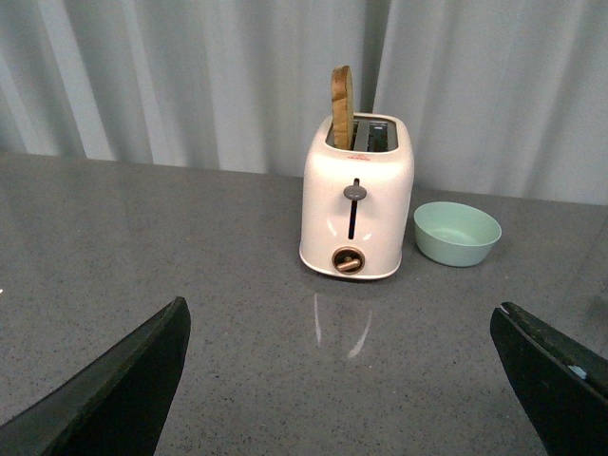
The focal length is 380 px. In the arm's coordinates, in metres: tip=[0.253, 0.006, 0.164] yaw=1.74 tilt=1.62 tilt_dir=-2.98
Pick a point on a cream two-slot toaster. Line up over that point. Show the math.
Cream two-slot toaster: at (357, 189)
Going straight down, the gripper lands: below the picture
Error right in the picture ≈ 0.052 m
Error up in the picture ≈ 0.285 m
Picture right, in the arm's axes = (cos(yaw), sin(yaw)) = (cos(1.74), sin(1.74)) = (-0.168, 0.986)
Picture up, in the arm's axes = (-sin(yaw), cos(yaw)) = (-0.986, -0.168)
Move = error right × picture right + error up × picture up = 0.052 × (-0.168, 0.986) + 0.285 × (-0.986, -0.168) = (-0.290, 0.003) m
New position = tip + move = (0.253, 0.006) + (-0.290, 0.003) = (-0.037, 0.009) m
Distance to move = √((-0.290)² + 0.003²) = 0.290 m
Lined up already (within 0.02 m)? 0.290 ≥ 0.02, so no
